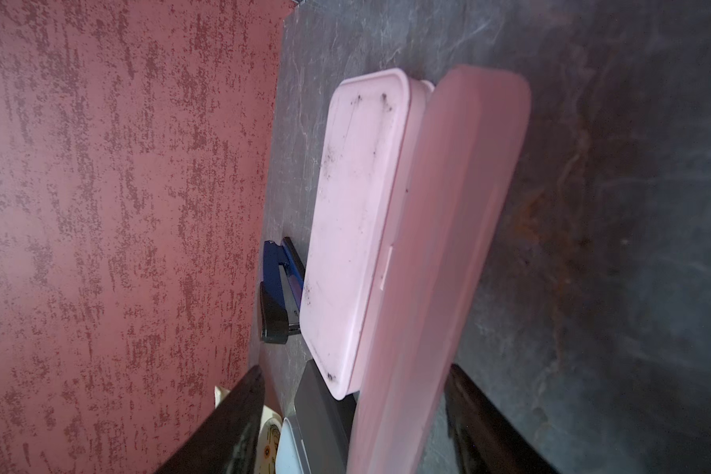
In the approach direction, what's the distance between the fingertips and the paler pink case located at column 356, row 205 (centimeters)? Roughly 9.0 centimeters.
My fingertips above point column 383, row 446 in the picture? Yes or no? Yes.
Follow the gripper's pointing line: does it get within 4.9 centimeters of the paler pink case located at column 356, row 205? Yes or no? Yes.
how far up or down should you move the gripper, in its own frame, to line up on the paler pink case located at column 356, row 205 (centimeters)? Up 2.8 centimeters.
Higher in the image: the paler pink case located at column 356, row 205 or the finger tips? The paler pink case located at column 356, row 205.
